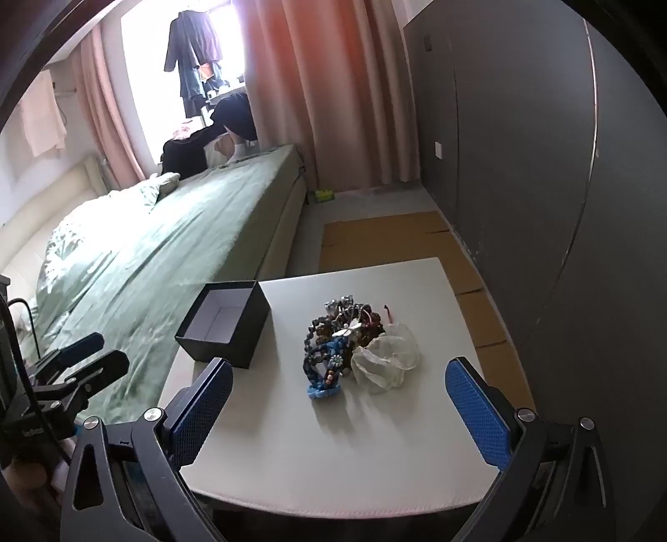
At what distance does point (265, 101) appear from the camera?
1264 millimetres

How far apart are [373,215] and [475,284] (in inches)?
29.50

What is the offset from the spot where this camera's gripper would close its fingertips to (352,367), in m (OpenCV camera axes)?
(0.015, 0.052, 0.147)

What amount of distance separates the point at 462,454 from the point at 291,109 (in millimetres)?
1737

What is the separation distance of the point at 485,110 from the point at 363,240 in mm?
842

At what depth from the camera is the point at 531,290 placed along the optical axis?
1.898 feet

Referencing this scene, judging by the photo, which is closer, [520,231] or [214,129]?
[520,231]

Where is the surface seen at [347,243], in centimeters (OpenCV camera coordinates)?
(5.2, -21.9, 127.7)

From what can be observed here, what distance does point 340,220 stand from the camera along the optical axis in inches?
57.62

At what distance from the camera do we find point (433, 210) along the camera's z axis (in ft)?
4.525

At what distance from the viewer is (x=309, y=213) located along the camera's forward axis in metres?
1.612

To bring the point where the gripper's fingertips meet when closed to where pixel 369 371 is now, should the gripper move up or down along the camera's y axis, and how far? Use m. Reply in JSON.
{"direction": "down", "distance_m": 0.053}

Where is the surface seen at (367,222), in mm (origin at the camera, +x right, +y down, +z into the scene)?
(167, -365, 1398)

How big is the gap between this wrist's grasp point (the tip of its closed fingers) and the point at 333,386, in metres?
0.148

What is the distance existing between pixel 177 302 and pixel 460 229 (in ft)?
3.847

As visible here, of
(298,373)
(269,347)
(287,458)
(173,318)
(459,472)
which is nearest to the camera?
(459,472)

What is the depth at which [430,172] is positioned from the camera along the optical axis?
1406mm

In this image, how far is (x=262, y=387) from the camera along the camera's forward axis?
295mm

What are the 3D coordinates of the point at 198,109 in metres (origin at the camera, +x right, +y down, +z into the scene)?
(-1.214, -1.557, 1.601)

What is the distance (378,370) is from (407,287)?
153mm

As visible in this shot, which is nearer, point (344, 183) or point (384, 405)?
point (384, 405)

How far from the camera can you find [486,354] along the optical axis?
2.284ft

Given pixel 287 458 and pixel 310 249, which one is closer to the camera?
pixel 287 458

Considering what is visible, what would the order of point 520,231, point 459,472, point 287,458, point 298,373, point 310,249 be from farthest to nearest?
point 310,249 → point 520,231 → point 298,373 → point 287,458 → point 459,472

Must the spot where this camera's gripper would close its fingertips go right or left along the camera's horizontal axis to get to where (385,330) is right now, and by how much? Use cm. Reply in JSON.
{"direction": "right", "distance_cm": 5.7}

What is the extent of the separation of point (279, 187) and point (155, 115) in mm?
1648

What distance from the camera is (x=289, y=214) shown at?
1174mm
